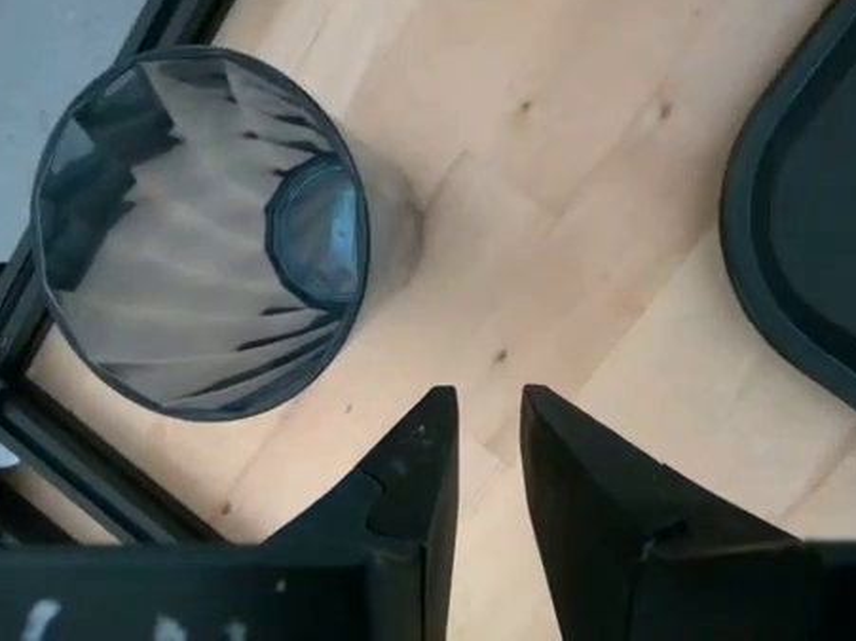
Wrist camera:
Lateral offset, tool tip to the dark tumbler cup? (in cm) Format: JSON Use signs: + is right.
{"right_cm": -8.7}
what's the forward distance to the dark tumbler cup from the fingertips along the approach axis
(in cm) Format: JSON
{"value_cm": 15.5}
